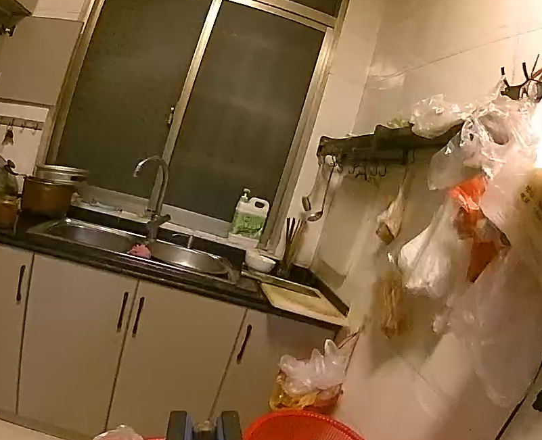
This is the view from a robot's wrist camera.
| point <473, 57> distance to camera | 1.07 meters |
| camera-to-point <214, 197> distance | 1.96 meters |
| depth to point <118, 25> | 1.77 meters |
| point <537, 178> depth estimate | 0.47 meters |
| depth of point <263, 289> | 1.44 meters |
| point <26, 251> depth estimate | 1.21 meters |
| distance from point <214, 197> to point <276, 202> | 0.29 meters |
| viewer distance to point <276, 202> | 1.98 meters |
